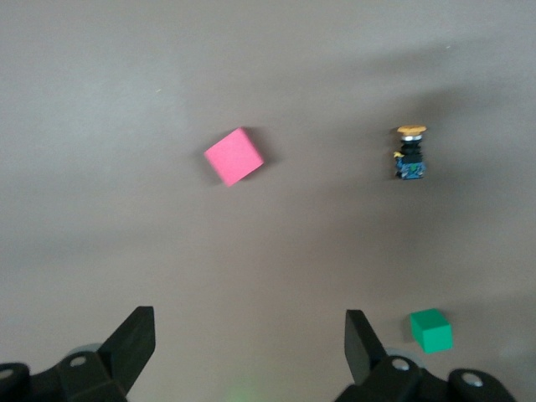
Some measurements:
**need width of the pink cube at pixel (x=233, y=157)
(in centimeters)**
Something like 6.3 centimeters.

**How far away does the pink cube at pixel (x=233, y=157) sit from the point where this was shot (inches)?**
The camera is 17.8 inches from the pink cube at pixel (x=233, y=157).

